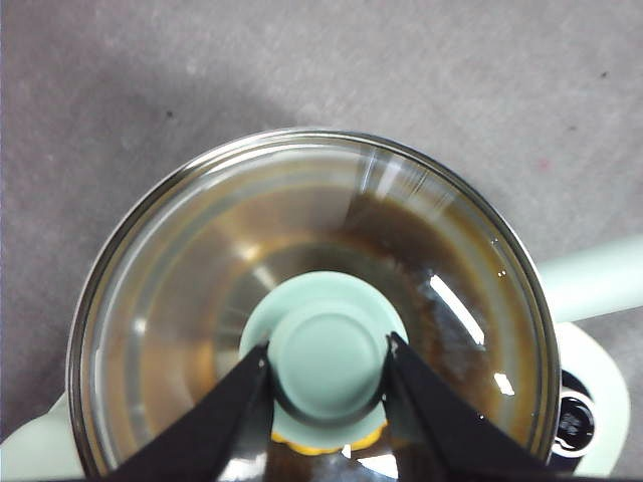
Q1. Depth-wise, the point at (465, 437) or the point at (117, 25): which comes first?
A1. the point at (465, 437)

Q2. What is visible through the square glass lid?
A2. The glass lid is round, not square, and something yellow-orange can be seen beneath it.

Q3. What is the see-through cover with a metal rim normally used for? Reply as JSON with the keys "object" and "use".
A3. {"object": "glass lid", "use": "covering a pot or pan while cooking"}

Q4. What is the distance between the camera and the small mint-green knob seen at (329, 358)?
A4. 107mm

Q5. Give an estimate of the distance between the point at (196, 335) and the small mint-green knob seen at (329, 358).
A5. 65mm

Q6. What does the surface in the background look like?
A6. It is a plain grey surface with a few small specks and marks on it.

